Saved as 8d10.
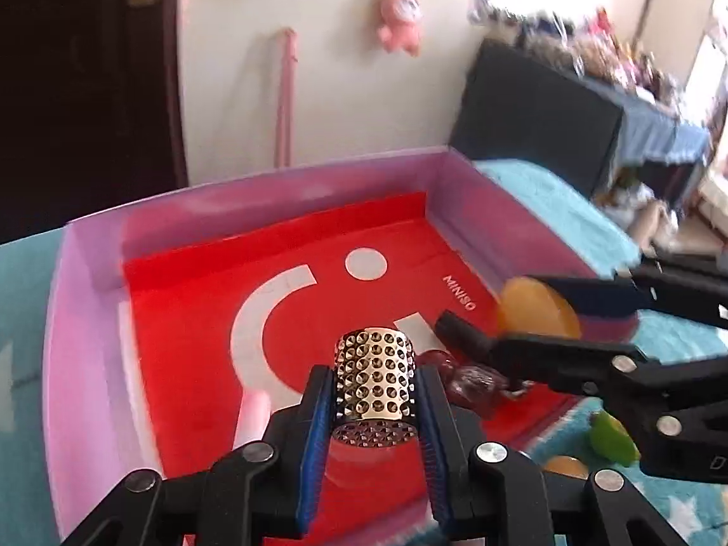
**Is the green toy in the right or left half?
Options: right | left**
right

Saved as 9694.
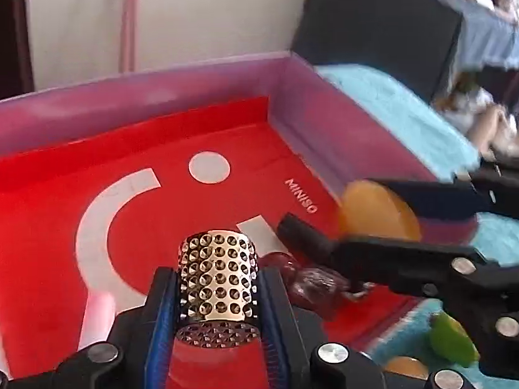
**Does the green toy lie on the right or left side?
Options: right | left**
right

